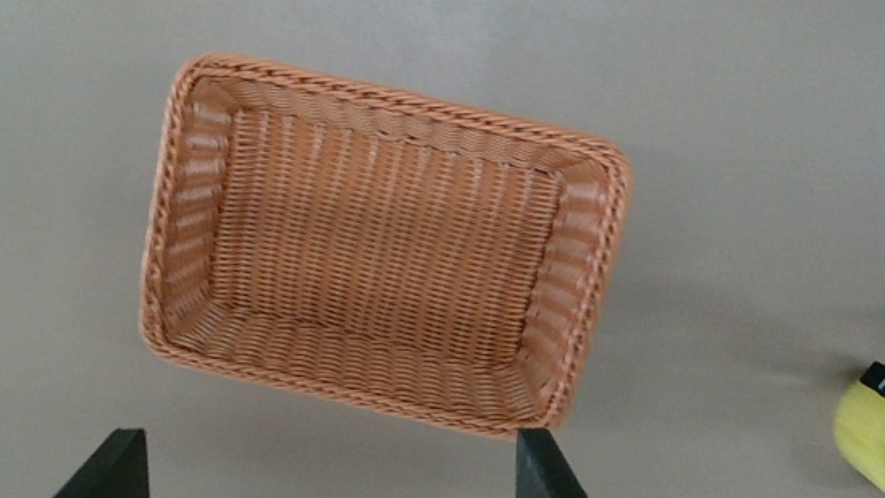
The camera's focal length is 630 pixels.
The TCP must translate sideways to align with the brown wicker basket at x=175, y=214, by 142 millimeters left.
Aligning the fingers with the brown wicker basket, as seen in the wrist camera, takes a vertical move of 28 millimeters up.
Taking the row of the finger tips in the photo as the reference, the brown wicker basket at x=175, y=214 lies above it.
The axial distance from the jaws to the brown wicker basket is 319 millimeters.
